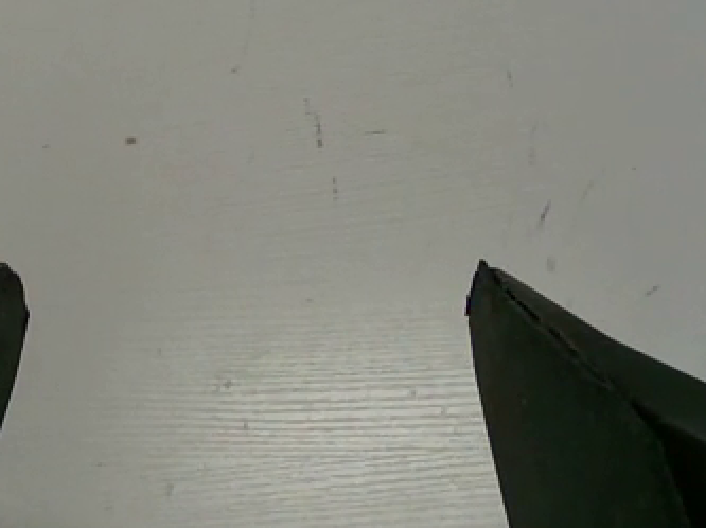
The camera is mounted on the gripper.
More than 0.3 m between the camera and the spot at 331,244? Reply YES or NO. YES.
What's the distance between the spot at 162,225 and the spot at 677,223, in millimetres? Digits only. 261
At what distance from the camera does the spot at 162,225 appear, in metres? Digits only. 0.450
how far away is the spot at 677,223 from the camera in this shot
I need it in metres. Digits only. 0.404
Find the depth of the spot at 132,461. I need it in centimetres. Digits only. 40.8
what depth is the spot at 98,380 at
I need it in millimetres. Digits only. 425
